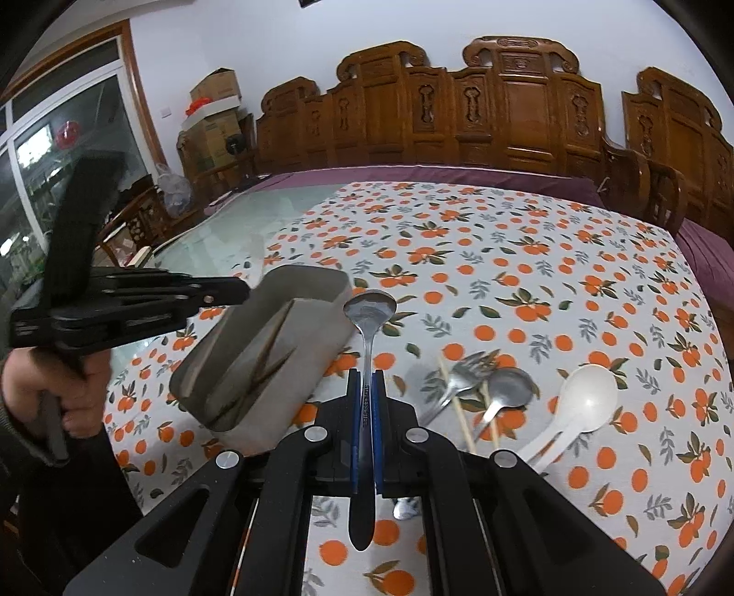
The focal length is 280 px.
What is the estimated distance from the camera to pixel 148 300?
124 mm

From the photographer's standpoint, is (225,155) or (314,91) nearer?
(314,91)

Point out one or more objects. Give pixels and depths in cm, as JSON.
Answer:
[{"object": "tray", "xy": [301, 278], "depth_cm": 34.6}, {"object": "steel spoon", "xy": [369, 306], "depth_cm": 15.3}, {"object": "white spoon", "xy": [585, 404], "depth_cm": 17.0}, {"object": "metal fork", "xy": [459, 381], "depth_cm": 23.2}, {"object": "metal spoon", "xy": [509, 388], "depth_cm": 20.9}]

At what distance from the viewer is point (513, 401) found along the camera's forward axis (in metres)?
0.20

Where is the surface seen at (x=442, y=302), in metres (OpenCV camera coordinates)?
(0.087, -0.008, 0.315)

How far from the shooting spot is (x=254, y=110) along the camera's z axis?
1.62 metres

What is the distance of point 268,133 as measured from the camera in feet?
5.31

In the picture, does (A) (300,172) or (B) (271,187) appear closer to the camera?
(B) (271,187)

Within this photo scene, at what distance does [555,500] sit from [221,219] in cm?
98.4

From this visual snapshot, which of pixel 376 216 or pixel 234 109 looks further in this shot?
pixel 234 109

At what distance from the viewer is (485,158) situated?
1.02m

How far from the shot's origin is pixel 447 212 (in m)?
0.49

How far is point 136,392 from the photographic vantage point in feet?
0.97

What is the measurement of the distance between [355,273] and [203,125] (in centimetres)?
193.9

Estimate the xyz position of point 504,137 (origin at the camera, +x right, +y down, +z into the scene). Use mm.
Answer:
(587, -724, 923)

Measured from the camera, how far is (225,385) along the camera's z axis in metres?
0.28

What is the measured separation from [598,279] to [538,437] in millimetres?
251

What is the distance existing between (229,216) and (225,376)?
706 millimetres
